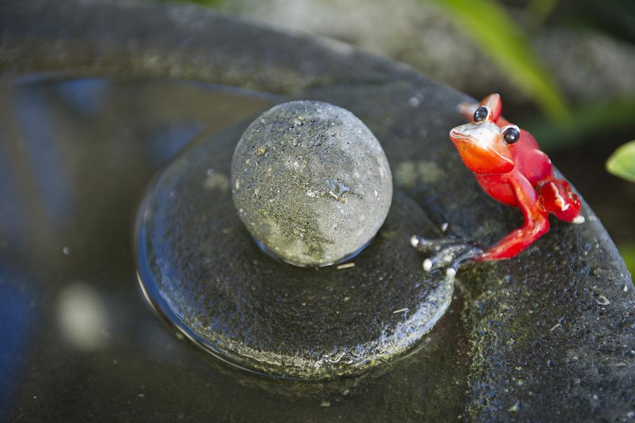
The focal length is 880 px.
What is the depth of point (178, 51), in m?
0.457
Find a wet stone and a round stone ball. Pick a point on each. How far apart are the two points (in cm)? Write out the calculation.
Wet stone: pixel (276, 291), depth ~ 34.7 cm
Round stone ball: pixel (311, 183), depth ~ 32.1 cm
Difference across the image ~ 4.4 cm
Depth difference = 34.7 - 32.1 = 2.6 cm
Distance = sqrt(difference across the image**2 + depth difference**2) = sqrt(4.4**2 + 2.6**2) = 5.1 cm
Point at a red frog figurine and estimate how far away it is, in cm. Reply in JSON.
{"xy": [503, 183], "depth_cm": 34.1}
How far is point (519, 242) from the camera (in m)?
0.335
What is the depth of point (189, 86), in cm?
45.9
